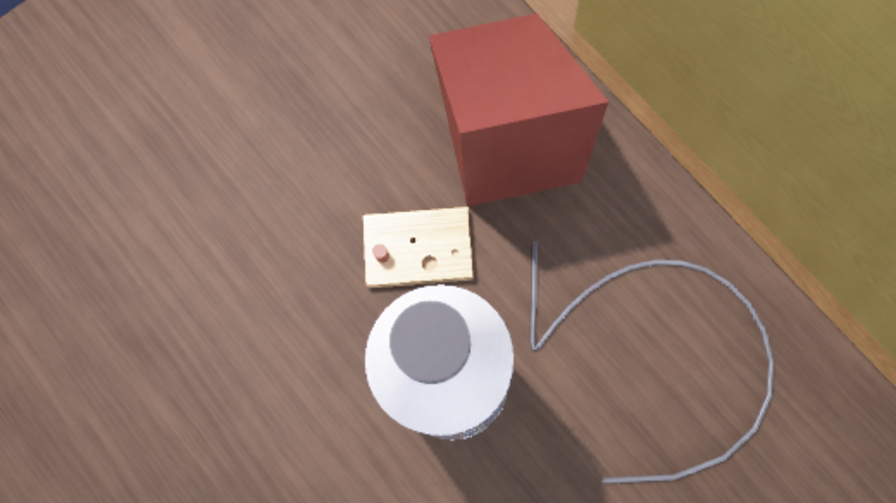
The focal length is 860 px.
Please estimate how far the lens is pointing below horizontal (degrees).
77 degrees
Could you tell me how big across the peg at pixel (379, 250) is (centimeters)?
1 centimetre
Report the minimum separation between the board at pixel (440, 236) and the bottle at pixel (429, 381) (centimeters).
3 centimetres
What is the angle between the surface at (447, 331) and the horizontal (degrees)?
0 degrees
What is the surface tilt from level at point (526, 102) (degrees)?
47 degrees
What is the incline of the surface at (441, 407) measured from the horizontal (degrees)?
64 degrees
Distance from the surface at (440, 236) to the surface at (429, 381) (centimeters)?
22 centimetres
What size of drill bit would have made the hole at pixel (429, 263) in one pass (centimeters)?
1 centimetre
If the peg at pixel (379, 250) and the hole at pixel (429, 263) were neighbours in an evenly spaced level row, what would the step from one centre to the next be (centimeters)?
3 centimetres
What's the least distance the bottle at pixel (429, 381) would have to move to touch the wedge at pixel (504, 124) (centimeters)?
8 centimetres
